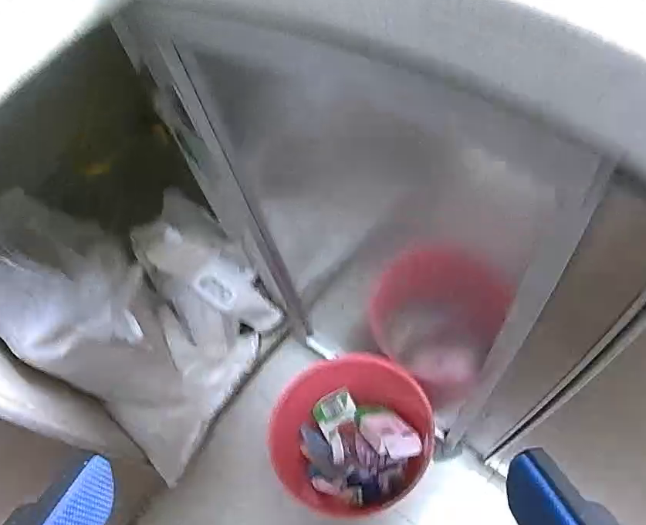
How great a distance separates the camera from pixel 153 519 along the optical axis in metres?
0.710

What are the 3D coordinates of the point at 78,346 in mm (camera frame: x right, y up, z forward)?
(-285, -93, 473)

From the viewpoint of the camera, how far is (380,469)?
63.2 centimetres

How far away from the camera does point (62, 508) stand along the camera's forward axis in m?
0.073

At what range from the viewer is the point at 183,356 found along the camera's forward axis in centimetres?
64.7

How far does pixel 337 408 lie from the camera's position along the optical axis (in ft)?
2.160

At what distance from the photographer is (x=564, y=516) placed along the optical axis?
72mm

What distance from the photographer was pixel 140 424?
611 millimetres

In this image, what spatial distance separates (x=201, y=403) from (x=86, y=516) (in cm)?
62.5

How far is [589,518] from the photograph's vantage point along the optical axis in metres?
0.068

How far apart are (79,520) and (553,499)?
0.336 feet

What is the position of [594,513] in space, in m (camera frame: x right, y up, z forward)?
(0.055, -0.049, 0.070)

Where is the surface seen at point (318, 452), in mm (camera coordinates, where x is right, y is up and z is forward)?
(-6, -283, 645)

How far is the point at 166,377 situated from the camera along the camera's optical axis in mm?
617
